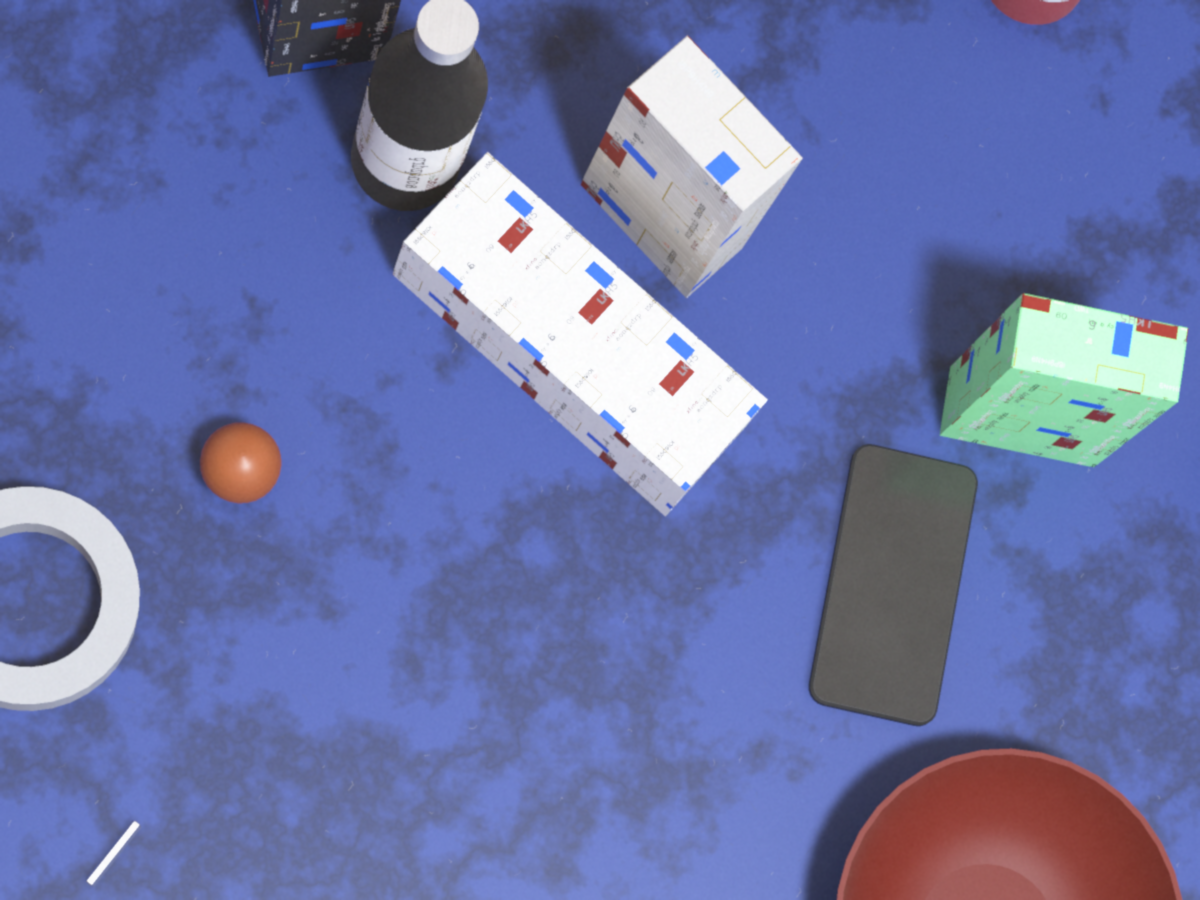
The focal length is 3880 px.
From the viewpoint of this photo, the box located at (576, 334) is 6.7 ft away.
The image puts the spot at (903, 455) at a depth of 6.9 ft.
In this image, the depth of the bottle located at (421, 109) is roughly 6.4 ft.
